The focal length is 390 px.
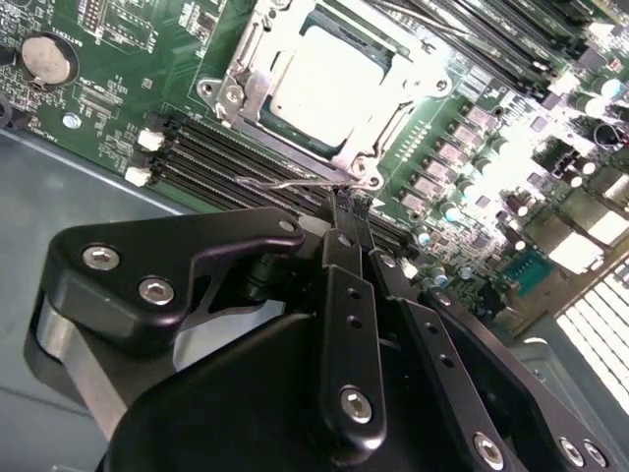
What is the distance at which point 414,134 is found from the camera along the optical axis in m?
0.192

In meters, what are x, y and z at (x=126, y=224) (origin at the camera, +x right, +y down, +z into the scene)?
(-0.040, -0.002, 0.084)

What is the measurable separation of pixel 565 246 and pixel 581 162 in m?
0.042

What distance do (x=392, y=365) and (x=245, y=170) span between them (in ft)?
0.453

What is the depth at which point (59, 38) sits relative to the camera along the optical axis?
169mm

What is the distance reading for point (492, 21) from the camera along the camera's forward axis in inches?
6.50

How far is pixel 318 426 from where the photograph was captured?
2.42 inches

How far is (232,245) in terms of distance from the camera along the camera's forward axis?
9.5 centimetres

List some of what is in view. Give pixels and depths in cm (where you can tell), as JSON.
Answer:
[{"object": "cpu cover", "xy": [388, 124], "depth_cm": 18.5}, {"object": "thin wire locking lever", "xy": [285, 184]}, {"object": "coin battery", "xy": [49, 58], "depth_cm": 16.9}]

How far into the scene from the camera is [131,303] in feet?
0.220

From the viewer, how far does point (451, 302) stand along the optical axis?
4.77 inches

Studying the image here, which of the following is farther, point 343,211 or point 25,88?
point 25,88

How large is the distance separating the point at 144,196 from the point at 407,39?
0.487 ft

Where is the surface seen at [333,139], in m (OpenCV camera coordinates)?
(0.010, -0.045, 0.186)

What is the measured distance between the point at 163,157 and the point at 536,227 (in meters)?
0.199

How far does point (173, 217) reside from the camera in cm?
9.2

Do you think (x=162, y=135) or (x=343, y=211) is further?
(x=162, y=135)

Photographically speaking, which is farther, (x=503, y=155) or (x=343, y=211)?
(x=503, y=155)
